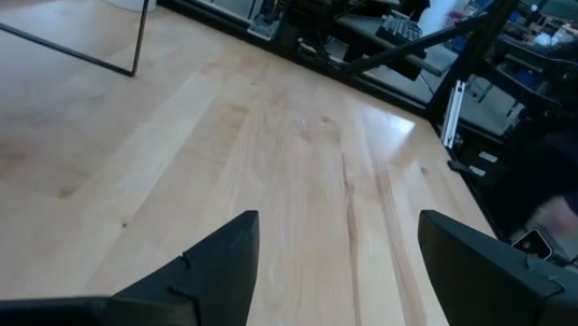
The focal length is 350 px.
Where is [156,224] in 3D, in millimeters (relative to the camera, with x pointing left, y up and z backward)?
(103, -48, -278)

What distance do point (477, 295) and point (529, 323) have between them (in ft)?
0.05

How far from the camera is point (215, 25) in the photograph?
0.70m

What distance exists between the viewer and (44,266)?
0.22m

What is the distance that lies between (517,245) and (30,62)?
2.010 feet

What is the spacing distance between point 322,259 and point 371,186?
0.531ft

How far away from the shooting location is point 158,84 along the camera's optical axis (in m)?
0.45

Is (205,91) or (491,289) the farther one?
(205,91)

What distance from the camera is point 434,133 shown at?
716 millimetres

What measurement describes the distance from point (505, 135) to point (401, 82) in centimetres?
28.5

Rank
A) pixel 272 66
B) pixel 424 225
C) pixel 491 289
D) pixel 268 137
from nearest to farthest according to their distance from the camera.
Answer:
1. pixel 491 289
2. pixel 424 225
3. pixel 268 137
4. pixel 272 66

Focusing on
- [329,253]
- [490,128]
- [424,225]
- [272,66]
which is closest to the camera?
[424,225]

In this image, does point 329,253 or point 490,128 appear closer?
point 329,253

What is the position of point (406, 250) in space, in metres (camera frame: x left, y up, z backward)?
(-0.126, -0.093, -0.364)

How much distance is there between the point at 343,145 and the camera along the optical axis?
1.662 ft

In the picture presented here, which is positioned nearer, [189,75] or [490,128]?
[189,75]

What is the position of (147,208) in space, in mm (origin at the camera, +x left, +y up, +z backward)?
(114, -37, -288)

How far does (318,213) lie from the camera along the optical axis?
362 mm

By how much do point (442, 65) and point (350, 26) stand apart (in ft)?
0.93

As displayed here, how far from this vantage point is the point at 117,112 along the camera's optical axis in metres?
0.37

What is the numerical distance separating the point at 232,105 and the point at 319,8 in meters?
0.36

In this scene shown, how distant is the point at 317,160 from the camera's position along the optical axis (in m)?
0.45

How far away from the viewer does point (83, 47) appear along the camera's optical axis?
0.45 meters
